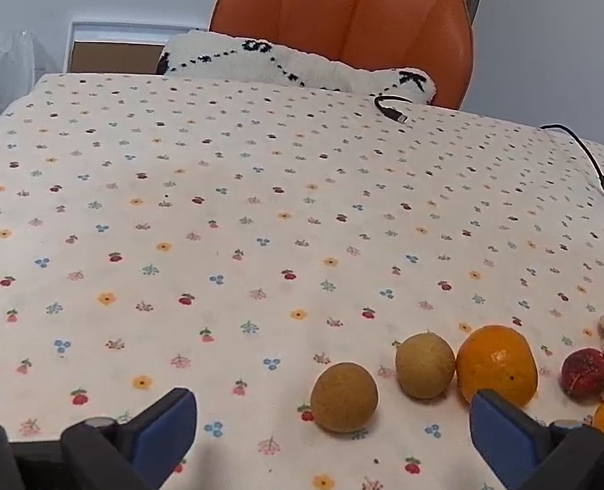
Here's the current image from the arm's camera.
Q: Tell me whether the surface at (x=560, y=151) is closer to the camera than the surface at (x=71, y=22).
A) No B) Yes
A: B
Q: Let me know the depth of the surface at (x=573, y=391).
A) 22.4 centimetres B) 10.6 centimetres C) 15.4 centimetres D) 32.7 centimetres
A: A
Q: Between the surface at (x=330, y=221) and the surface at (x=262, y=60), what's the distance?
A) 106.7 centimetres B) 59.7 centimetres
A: B
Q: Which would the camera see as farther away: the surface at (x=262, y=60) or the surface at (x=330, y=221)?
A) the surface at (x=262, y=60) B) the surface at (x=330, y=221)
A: A
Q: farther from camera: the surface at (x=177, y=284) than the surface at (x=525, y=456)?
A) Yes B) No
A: A
